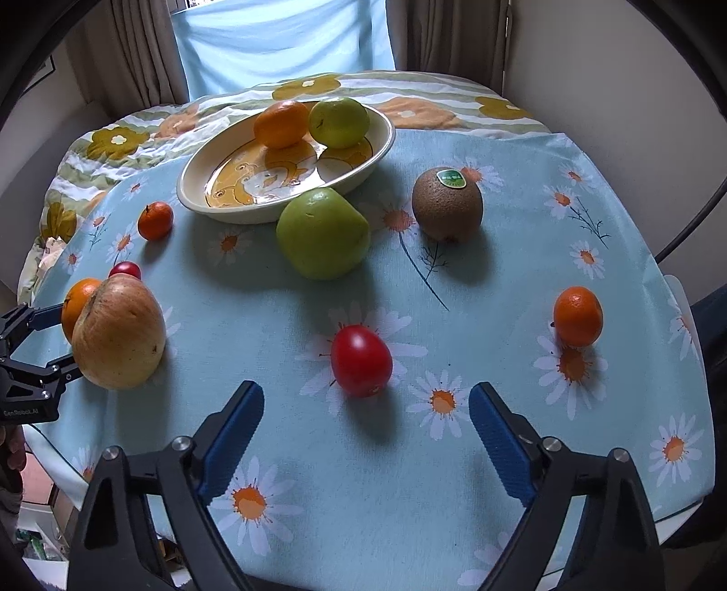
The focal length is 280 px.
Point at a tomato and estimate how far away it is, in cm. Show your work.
Location: (361, 362)
Edges: (355, 324), (367, 397)
Size in pixels = √((367 - 355)² + (397 - 324)²) = 74 px
Real size ≈ 3.5 cm
Depth = focal length · real size / size in pixels = 280 · 3.5 / 74 = 13.2 cm
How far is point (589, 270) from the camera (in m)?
0.169
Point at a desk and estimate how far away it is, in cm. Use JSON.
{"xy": [523, 318], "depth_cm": 15.4}
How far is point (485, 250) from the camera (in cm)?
17.9
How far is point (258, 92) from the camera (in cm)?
77.8
